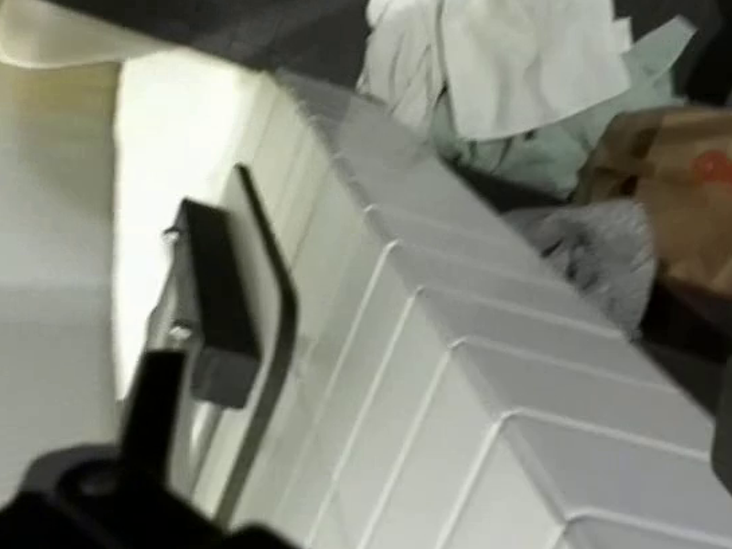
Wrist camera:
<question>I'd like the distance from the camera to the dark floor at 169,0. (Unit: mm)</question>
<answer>The camera is 1193 mm from the dark floor at 169,0.</answer>
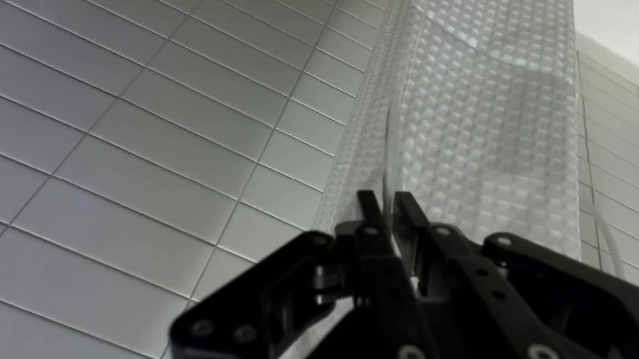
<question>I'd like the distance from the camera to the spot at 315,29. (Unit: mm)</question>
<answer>The camera is 770 mm from the spot at 315,29.</answer>
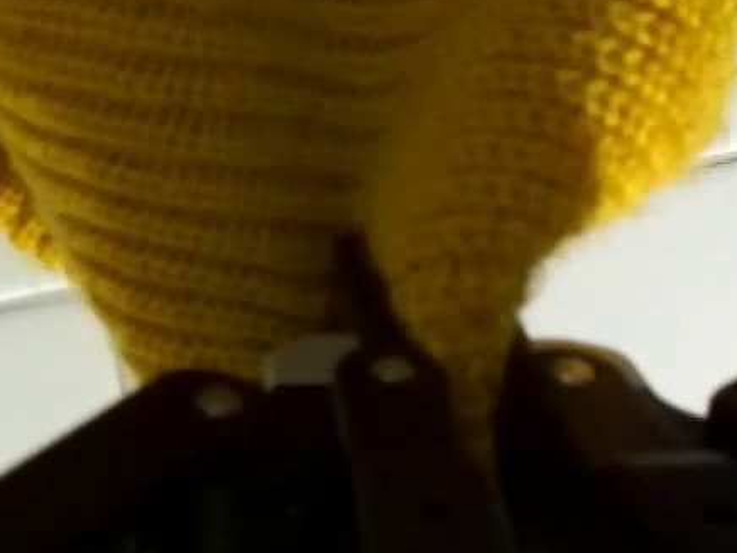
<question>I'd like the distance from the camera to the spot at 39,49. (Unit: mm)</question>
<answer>The camera is 147 mm from the spot at 39,49.</answer>
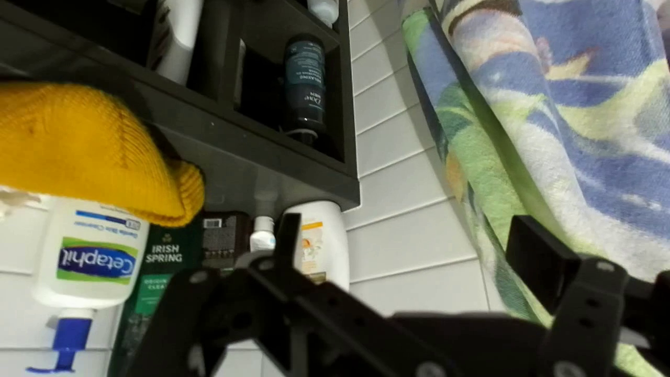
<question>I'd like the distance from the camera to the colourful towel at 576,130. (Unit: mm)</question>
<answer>The camera is 270 mm from the colourful towel at 576,130.</answer>
